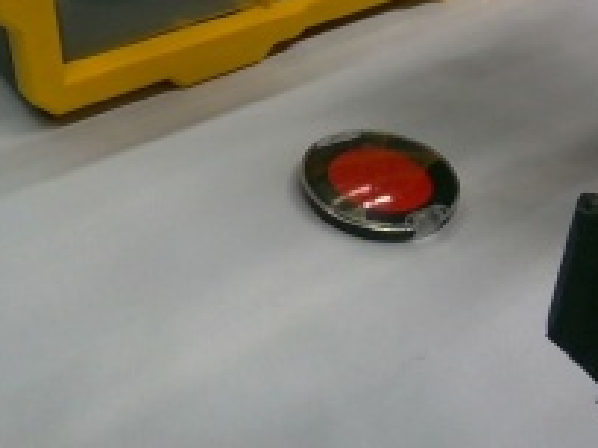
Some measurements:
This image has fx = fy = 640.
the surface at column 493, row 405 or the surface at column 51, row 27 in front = The surface at column 493, row 405
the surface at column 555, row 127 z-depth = 0.32 meters
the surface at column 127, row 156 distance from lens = 0.27 meters
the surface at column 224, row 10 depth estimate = 0.32 meters
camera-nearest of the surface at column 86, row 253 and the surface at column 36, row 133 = The surface at column 86, row 253
